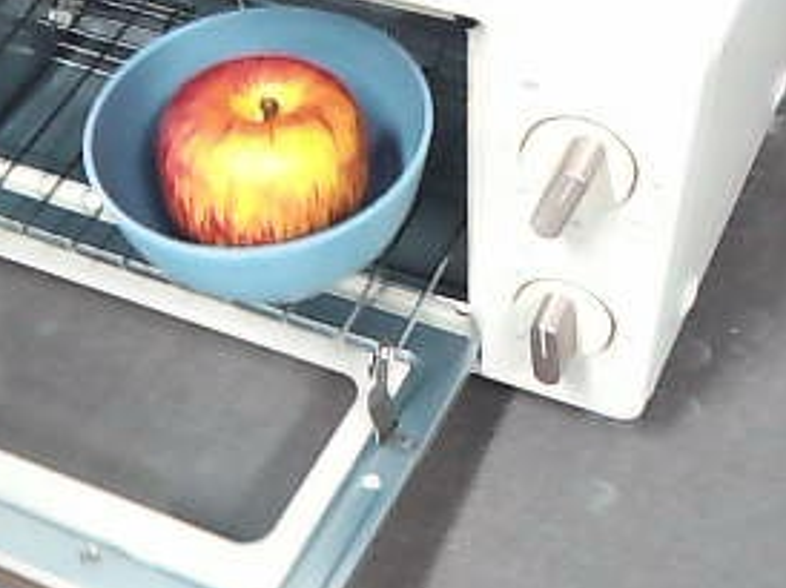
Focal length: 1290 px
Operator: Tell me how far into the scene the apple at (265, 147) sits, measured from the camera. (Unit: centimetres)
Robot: Approximately 42.2 centimetres.
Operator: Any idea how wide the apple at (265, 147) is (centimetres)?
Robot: Approximately 7.2 centimetres.
